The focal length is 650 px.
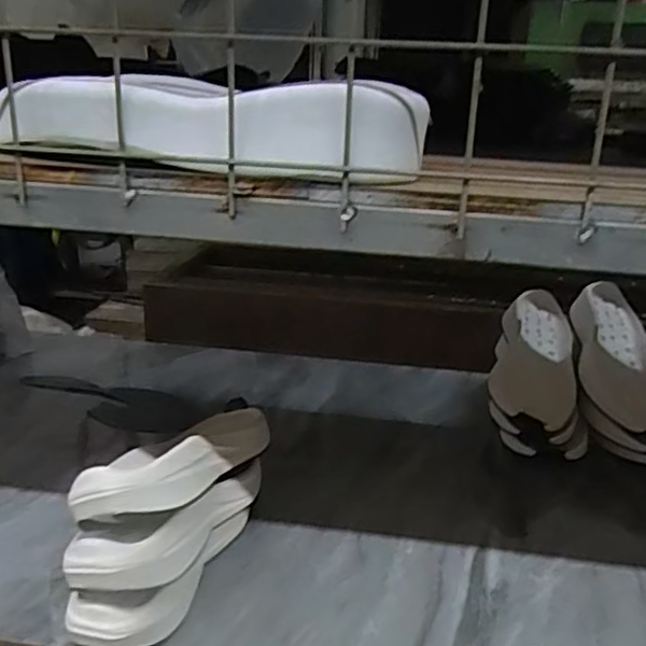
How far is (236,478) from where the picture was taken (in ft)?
2.099

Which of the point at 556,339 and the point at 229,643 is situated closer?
the point at 229,643

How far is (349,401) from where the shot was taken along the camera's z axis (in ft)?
3.150

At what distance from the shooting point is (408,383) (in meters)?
1.010

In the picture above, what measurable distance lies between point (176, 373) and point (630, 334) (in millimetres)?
705

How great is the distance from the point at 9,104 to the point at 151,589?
0.370 metres

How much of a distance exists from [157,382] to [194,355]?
0.074 m

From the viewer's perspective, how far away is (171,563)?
52.6cm

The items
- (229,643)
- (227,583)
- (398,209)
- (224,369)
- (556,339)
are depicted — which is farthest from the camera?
(224,369)

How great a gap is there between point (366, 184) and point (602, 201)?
130mm

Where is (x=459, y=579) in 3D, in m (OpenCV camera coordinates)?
(0.129, 0.243, 0.622)

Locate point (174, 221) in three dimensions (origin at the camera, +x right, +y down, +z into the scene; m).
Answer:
(-0.090, -0.062, 0.394)

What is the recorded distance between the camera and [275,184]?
0.381 m

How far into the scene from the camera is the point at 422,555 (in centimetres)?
65.8

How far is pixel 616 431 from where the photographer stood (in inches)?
31.80

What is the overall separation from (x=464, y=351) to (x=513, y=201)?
5.250 feet

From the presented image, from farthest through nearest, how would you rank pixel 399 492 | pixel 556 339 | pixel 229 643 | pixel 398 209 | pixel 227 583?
1. pixel 556 339
2. pixel 399 492
3. pixel 227 583
4. pixel 229 643
5. pixel 398 209

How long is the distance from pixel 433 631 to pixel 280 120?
43.9 cm

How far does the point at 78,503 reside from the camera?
19.49 inches

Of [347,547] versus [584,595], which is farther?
[347,547]

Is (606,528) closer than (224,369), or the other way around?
(606,528)

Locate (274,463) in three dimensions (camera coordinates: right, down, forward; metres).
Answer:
(-0.061, 0.174, 0.814)

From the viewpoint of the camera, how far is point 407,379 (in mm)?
1030
